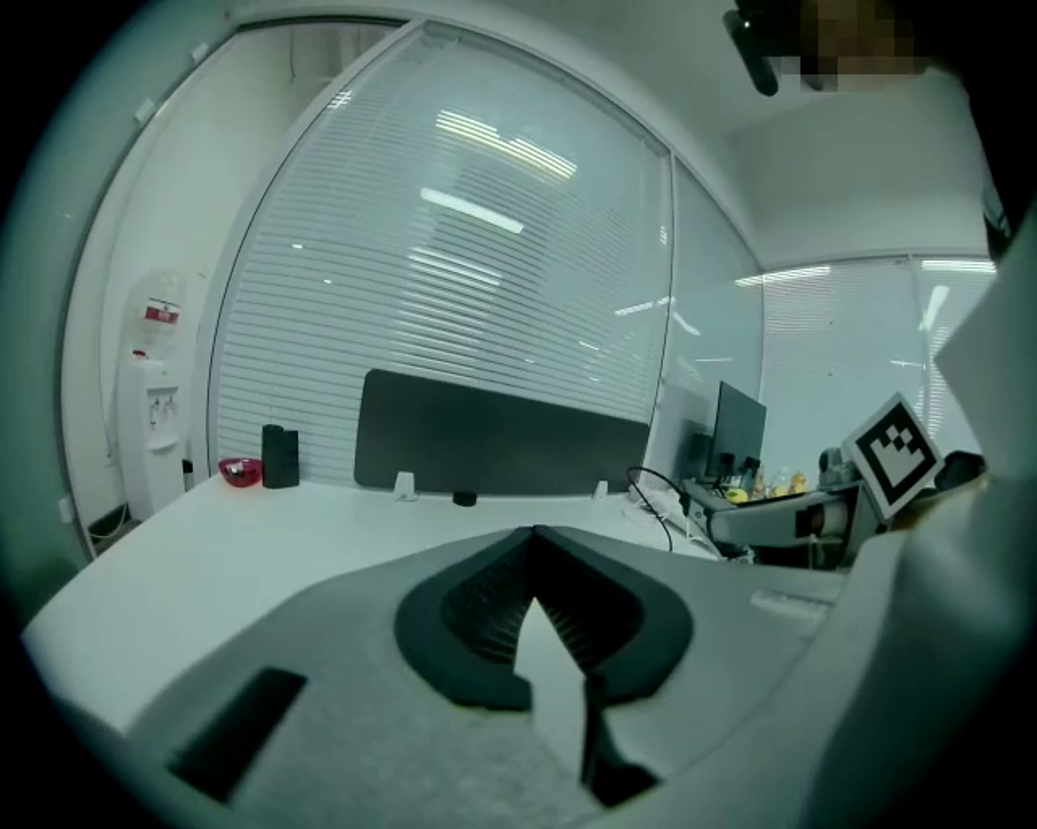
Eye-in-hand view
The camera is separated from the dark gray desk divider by 49.4 cm.
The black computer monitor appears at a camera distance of 83.3 cm.
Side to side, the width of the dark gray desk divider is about 22.8 cm.
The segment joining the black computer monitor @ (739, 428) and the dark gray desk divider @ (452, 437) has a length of 111.8 cm.
